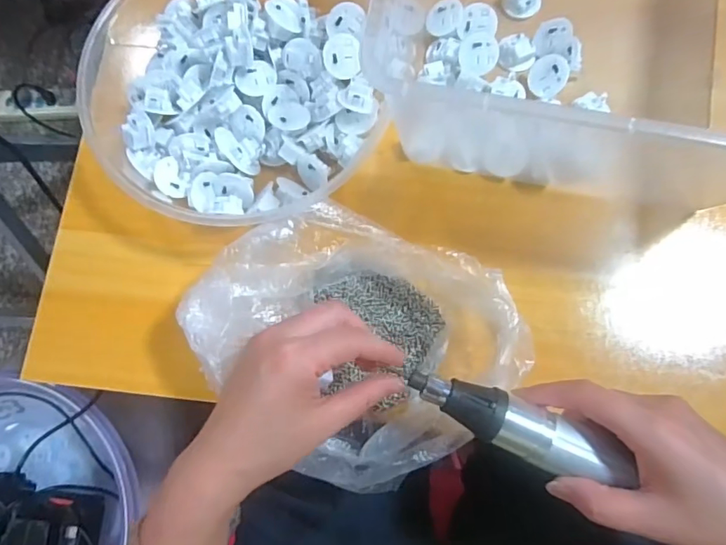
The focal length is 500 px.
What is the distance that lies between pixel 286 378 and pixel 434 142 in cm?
24.4

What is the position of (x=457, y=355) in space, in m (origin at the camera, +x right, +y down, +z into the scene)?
(0.070, 0.061, 0.372)

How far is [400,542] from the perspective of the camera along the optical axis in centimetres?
44.2

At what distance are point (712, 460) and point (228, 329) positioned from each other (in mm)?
277

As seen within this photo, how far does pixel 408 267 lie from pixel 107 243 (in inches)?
10.25

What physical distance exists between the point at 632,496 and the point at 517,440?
0.206ft

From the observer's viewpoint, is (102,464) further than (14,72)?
No

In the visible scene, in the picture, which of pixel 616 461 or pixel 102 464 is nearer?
pixel 616 461

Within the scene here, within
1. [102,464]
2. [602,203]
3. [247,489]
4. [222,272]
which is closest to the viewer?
[247,489]

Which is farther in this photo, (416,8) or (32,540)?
(32,540)

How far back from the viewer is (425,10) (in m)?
0.452

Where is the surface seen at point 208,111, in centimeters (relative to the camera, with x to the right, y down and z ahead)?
(-12.4, -12.9, 40.0)

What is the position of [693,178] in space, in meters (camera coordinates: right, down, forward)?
(0.261, -0.074, 0.395)

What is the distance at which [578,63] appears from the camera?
0.420 metres

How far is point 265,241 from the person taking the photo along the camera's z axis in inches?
13.77

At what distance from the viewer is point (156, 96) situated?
407mm

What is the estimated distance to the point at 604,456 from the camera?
0.274 m

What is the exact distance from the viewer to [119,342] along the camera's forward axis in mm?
406

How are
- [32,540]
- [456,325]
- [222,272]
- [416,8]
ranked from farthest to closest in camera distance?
[32,540]
[416,8]
[456,325]
[222,272]

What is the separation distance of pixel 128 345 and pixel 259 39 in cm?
27.2

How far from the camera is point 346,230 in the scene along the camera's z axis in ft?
1.196

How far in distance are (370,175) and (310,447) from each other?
0.234 m

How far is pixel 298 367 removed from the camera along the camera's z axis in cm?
25.7
